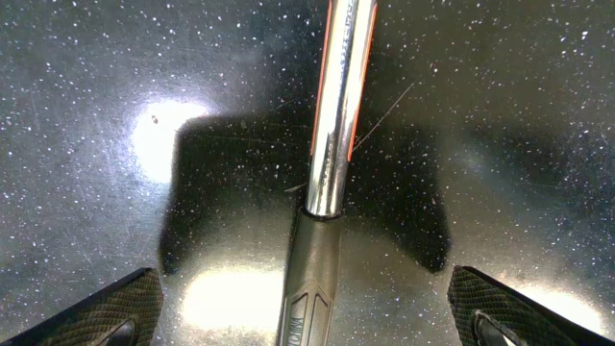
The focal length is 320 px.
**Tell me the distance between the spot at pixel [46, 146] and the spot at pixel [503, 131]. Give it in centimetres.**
13

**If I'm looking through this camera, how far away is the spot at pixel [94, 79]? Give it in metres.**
0.08

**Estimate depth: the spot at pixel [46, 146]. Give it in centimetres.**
9

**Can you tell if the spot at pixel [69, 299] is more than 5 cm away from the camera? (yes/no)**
yes

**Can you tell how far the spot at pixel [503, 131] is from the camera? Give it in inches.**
3

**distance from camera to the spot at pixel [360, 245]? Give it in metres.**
0.10

